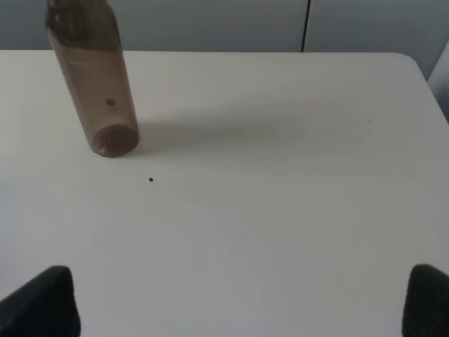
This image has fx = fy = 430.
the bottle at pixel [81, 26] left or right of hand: Left
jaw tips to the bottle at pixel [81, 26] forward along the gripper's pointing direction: 31.3 centimetres
